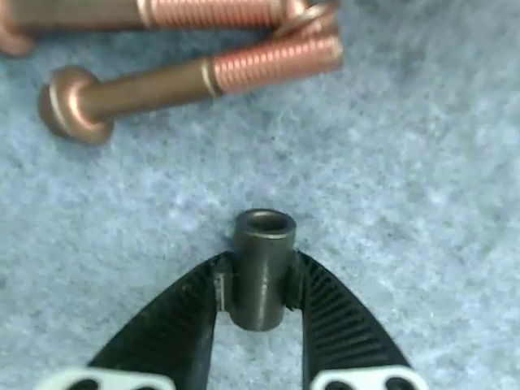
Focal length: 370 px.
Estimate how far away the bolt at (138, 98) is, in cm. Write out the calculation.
Real span ≈ 6.5 cm
Endpoints: (40, 111), (304, 77)
Apparent span = √((304 − 40)² + (111 − 77)²) = 266 px
Distance = focal length × real span / apparent span = 370 × 6.5 / 266 = 9.0 cm
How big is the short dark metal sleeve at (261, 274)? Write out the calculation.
Real span ≈ 3.9 cm
Endpoints: (258, 331), (266, 209)
Apparent span = √((266 − 258)² + (331 − 209)²) = 122 px
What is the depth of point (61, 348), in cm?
13.6
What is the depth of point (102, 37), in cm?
9.6
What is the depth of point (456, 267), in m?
0.120
